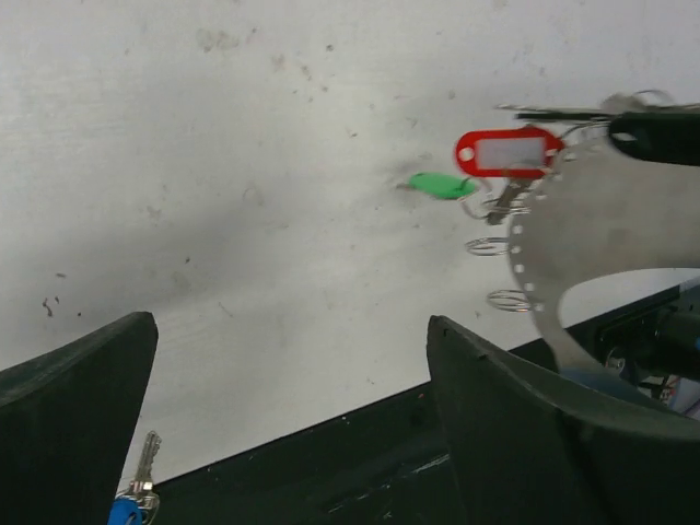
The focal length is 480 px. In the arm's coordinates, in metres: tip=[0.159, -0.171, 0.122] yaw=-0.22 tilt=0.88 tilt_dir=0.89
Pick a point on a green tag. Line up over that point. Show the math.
Green tag: pixel (442, 185)
Where the gripper would land: (196, 276)
Gap right in the image: about 0.153 m
Gap up in the image: about 0.050 m
Image right, in the arm's axes = (cos(yaw), sin(yaw)) = (cos(-0.22), sin(-0.22)) = (0.976, -0.218)
Image up, in the arm's axes = (-sin(yaw), cos(yaw)) = (0.218, 0.976)
Move = gap right * image right + gap up * image up = 0.153 * (0.976, -0.218) + 0.050 * (0.218, 0.976) = (0.160, 0.015) m
Target = tip + move = (0.159, -0.171) + (0.160, 0.015) = (0.319, -0.156) m
Length of the move = sqrt(0.160^2 + 0.015^2) = 0.161 m
Lined up already (within 0.02 m)? 0.161 >= 0.02, so no
